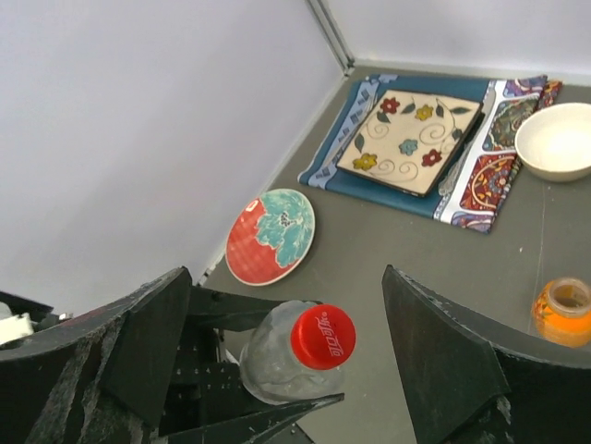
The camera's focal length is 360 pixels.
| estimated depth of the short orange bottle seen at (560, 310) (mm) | 373 |
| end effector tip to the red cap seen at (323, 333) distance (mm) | 41 |
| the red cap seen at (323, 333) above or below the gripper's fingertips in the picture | below |
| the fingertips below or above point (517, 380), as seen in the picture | above |
